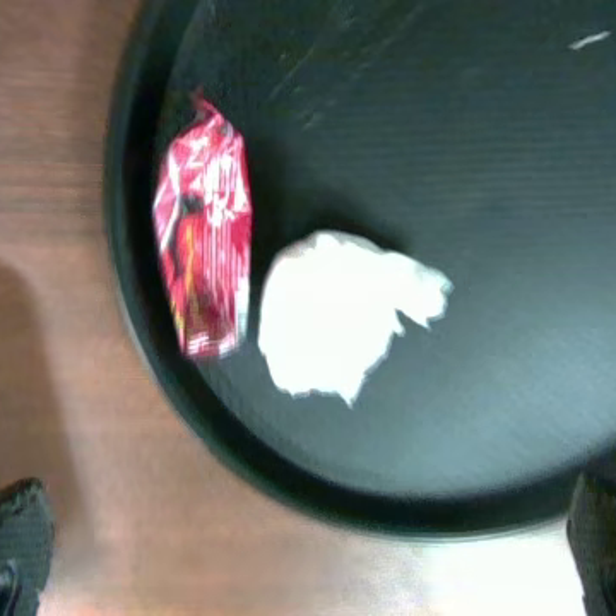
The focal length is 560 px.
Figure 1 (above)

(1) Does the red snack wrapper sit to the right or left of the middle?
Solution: left
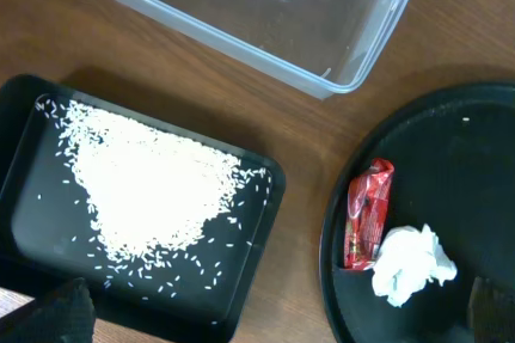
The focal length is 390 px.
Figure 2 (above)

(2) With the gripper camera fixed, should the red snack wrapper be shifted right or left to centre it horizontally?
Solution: left
